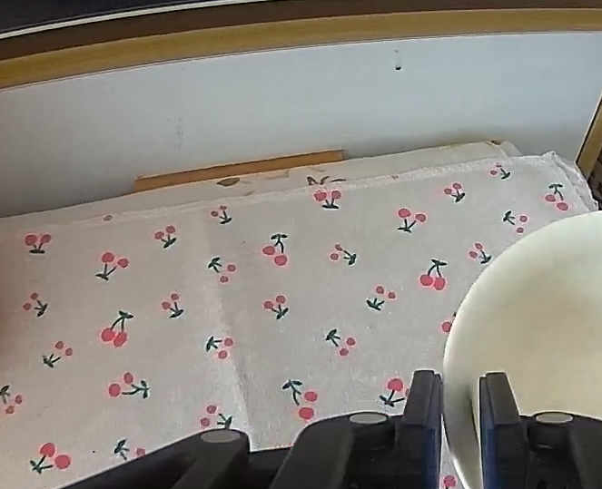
Operator: quick check: pixel x=166, y=416 or pixel x=401, y=22 closer to cam?
Robot: Pixel x=166, y=416
Operator: Hey, which is nearer the camera, pixel x=22, y=426 or pixel x=276, y=252?
Robot: Pixel x=22, y=426
Operator: Need depth of pixel x=205, y=137 from the camera.
Robot: 35.4cm
Operator: What distance is pixel x=13, y=86 from the camera at?
Robot: 30.7cm
Operator: What's the depth of pixel x=179, y=50 in this frame?
Robot: 31.5cm
Operator: Pixel x=179, y=50 is how far from pixel x=401, y=22?
Robot: 11.3cm
Operator: Could you work out the distance between pixel x=22, y=426 and pixel x=166, y=416?
Robot: 6.4cm
